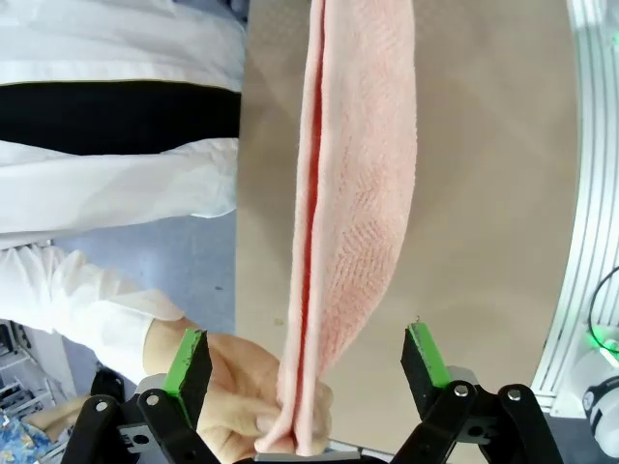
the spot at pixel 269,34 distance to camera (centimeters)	58.0
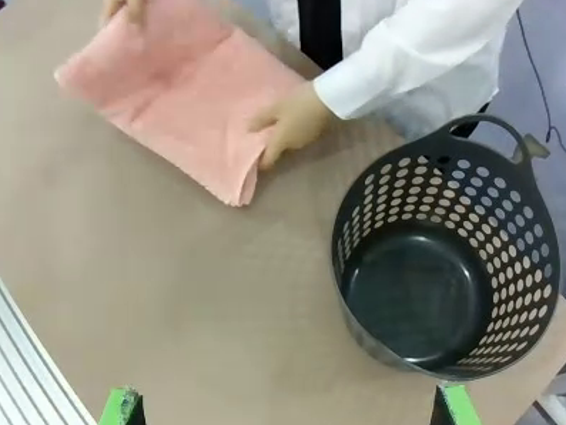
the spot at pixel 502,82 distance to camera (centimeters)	186.0
